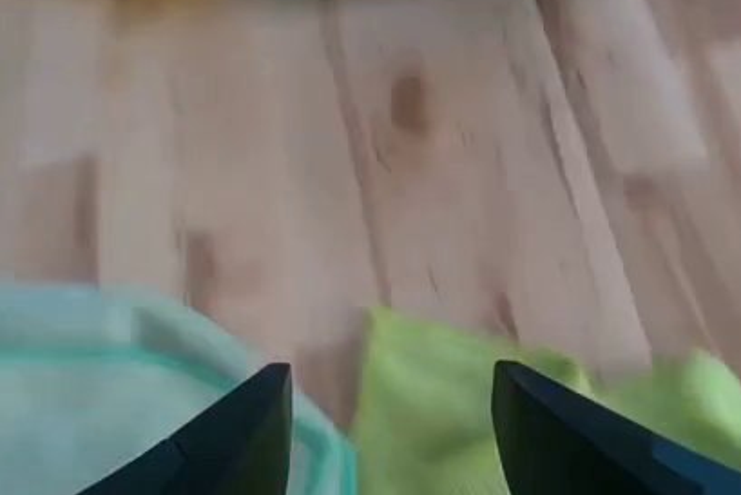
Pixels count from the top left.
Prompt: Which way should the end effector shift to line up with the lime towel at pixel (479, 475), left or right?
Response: right

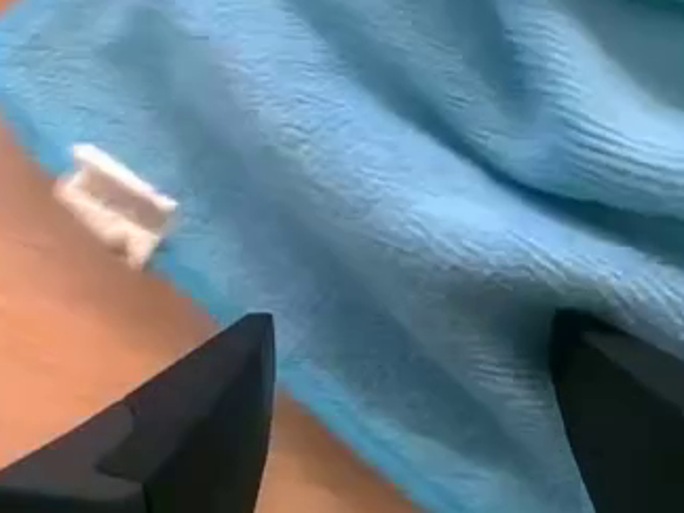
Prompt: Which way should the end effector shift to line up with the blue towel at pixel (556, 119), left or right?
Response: right

